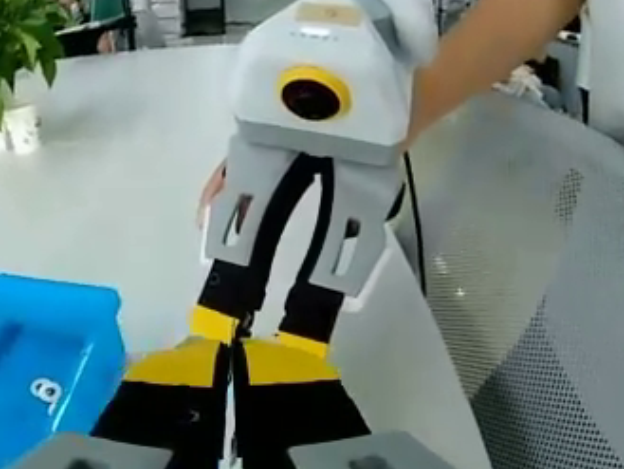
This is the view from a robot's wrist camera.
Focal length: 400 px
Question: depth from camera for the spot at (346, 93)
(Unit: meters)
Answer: The range from the camera to the spot at (346, 93) is 0.139 m.

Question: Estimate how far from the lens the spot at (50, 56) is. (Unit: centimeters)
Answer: Along the camera's viewing axis, the spot at (50, 56) is 50.2 cm out.

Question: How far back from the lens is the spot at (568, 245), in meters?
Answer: The spot at (568, 245) is at a depth of 0.244 m.

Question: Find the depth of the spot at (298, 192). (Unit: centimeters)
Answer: In this image, the depth of the spot at (298, 192) is roughly 19.7 cm.

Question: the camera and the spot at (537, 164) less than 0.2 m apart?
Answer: Nope

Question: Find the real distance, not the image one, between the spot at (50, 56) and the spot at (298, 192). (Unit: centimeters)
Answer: Taking depth into account, the spot at (50, 56) and the spot at (298, 192) are 57.7 cm apart.

